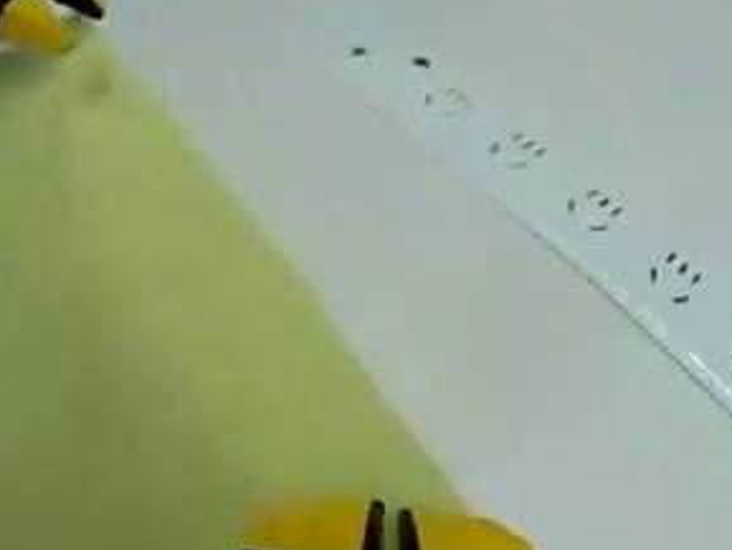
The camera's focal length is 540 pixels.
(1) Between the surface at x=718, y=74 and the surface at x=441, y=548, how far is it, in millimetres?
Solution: About 360 millimetres
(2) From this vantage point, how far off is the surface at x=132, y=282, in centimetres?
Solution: About 16.2 centimetres
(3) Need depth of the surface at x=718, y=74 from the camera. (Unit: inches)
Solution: About 11.5 inches
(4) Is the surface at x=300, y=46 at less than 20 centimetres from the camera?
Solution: Nope
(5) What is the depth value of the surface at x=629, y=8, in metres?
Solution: About 0.343 metres
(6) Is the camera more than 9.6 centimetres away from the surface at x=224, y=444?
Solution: Yep
